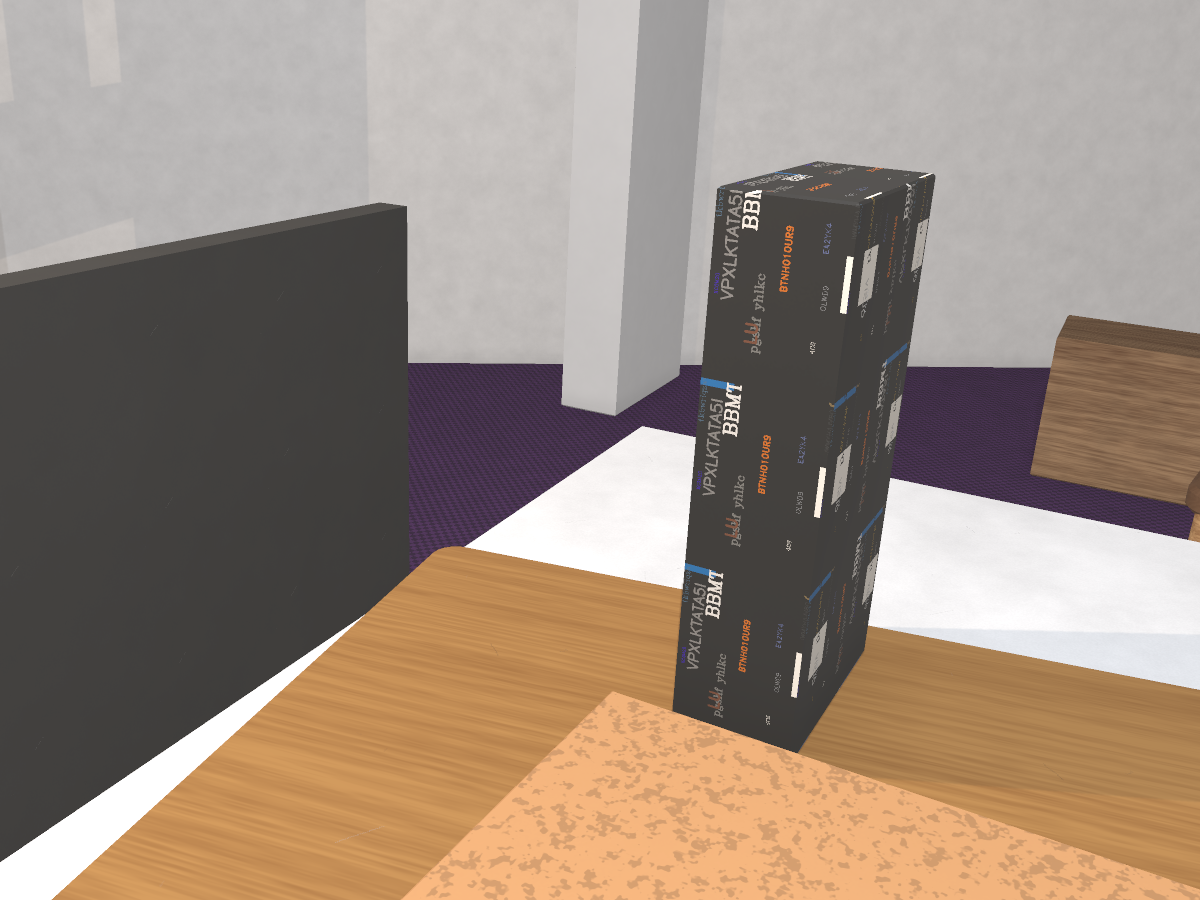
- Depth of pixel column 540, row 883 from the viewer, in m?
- 0.236 m
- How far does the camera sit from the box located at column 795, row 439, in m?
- 0.328 m
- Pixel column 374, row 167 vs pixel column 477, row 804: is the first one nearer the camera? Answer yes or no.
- no
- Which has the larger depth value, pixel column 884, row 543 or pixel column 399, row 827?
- pixel column 884, row 543
